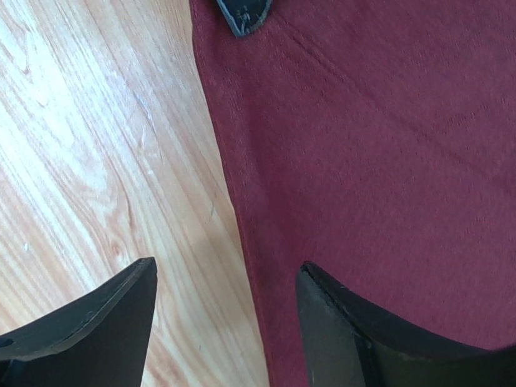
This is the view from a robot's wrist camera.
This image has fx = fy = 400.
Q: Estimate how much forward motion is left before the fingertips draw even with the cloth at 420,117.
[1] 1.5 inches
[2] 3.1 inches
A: [2] 3.1 inches
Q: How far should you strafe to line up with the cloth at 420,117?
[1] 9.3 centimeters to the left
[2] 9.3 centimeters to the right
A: [2] 9.3 centimeters to the right
